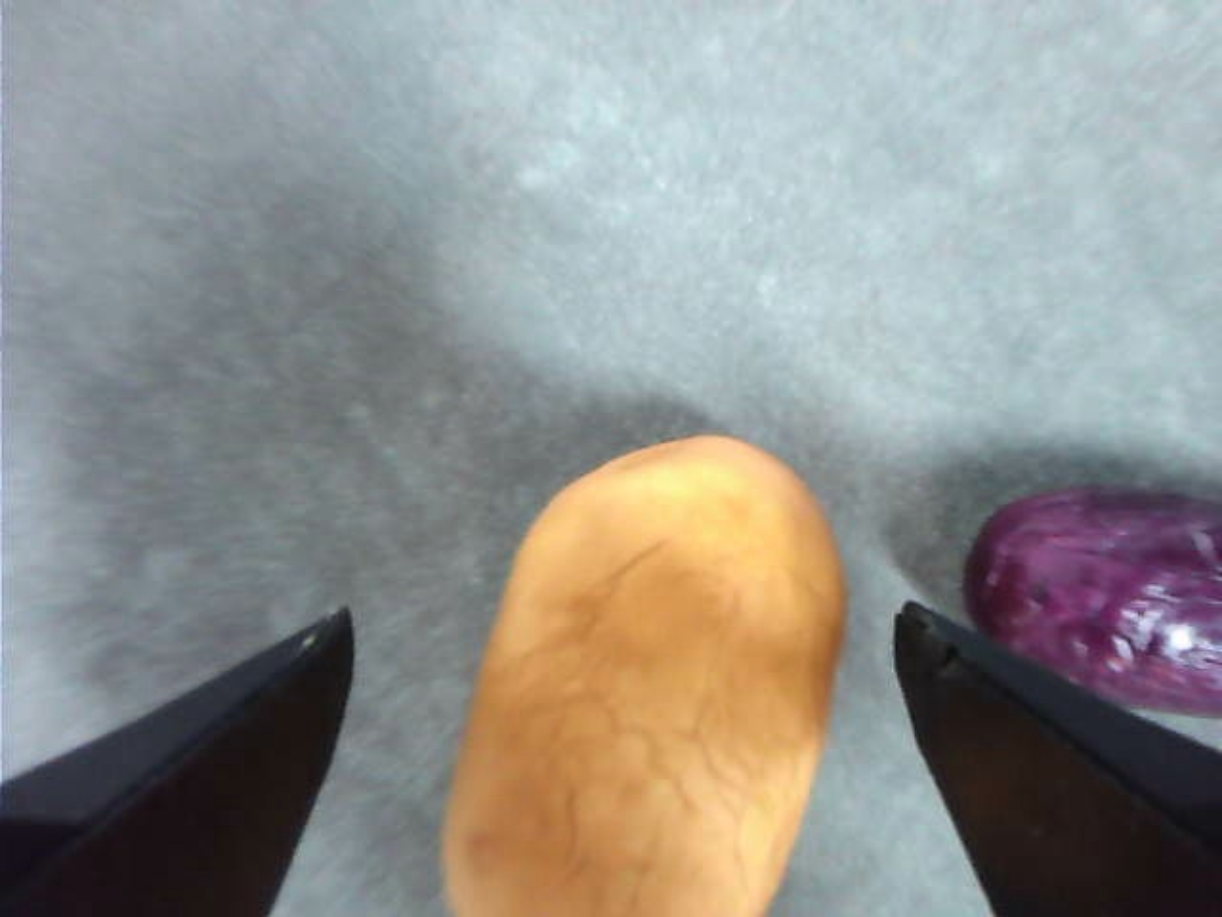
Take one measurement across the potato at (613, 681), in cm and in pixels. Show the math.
True size ≈ 5.4 cm
Endpoints: (486, 651), (824, 731)
Size in the image = sqrt((824 - 486)^2 + (731 - 651)^2) = 347 px
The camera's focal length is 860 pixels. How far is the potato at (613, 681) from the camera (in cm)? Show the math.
Depth = focal length * true size / size in the image = 860 * 5.4 / 347 = 13.4 cm
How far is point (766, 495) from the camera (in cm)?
14.2
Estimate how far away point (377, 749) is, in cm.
18.0
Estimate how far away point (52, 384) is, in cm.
19.6
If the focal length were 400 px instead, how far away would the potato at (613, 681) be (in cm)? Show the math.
Depth = focal length * true size / size in the image = 400 * 5.4 / 347 = 6.2 cm
